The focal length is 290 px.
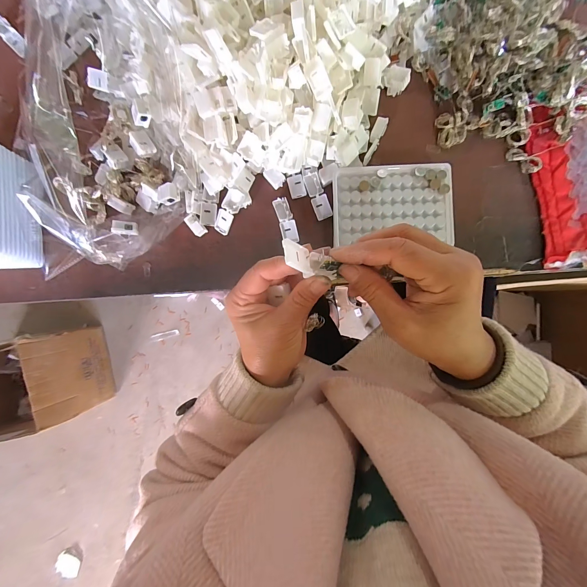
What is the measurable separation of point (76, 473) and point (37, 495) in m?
0.21

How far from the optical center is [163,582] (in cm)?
17.3

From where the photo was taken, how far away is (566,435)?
0.773 ft

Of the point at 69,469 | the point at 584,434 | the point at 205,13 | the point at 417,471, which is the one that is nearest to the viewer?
the point at 417,471

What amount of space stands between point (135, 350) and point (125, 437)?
320 millimetres

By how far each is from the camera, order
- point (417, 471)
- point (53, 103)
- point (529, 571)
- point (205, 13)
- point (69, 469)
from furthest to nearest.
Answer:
1. point (69, 469)
2. point (53, 103)
3. point (205, 13)
4. point (417, 471)
5. point (529, 571)

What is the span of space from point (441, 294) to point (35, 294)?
1.526ft

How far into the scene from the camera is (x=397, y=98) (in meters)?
0.36

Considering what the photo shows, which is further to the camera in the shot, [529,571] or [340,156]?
[340,156]

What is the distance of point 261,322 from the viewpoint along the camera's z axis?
24.2 centimetres

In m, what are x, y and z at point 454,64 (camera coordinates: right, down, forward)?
(0.189, -0.269, 0.341)

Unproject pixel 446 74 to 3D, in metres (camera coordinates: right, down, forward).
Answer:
(0.184, -0.264, 0.351)

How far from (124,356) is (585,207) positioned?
4.234 feet

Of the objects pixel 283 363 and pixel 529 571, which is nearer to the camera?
pixel 529 571

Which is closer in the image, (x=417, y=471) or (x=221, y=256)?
(x=417, y=471)

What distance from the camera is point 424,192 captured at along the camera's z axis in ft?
1.07

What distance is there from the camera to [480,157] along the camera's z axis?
1.162ft

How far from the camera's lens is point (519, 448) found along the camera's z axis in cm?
18.8

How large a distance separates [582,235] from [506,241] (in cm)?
8.3

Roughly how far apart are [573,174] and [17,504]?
189.2cm

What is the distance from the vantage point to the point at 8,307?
4.337 feet

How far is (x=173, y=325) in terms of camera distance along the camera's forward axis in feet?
3.58

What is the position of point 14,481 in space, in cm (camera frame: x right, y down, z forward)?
(-110.1, 74.2, 114.8)
